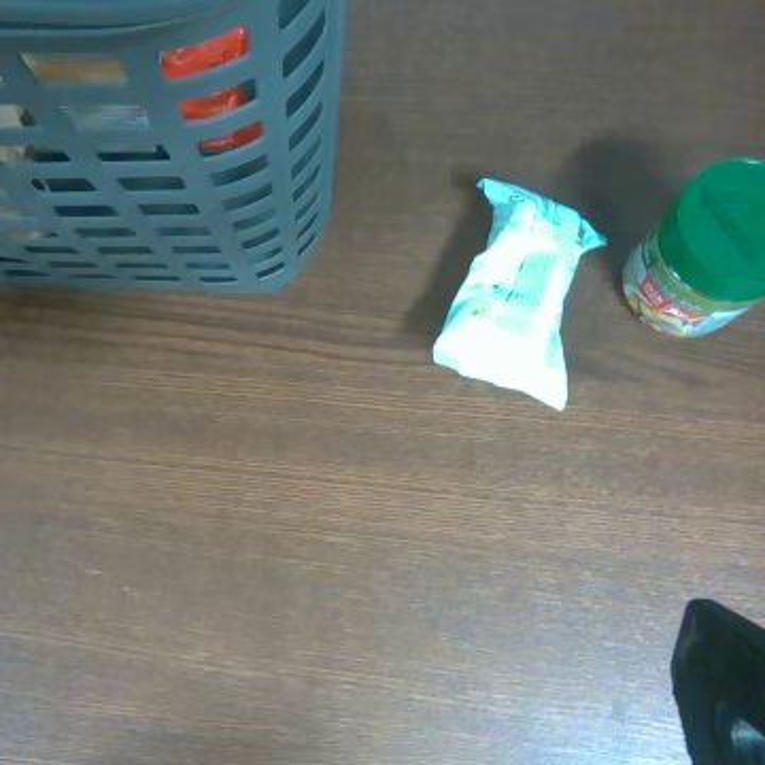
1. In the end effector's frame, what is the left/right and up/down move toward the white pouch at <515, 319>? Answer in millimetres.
The sideways and vertical offset from the gripper's axis to the white pouch at <515, 319> is 95 mm to the right and 51 mm down.
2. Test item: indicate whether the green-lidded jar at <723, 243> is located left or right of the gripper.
Right, I think.
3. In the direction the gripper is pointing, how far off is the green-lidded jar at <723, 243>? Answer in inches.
Roughly 9.9 in.
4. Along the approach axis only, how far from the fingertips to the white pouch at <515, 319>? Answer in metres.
0.276 m along the approach axis.
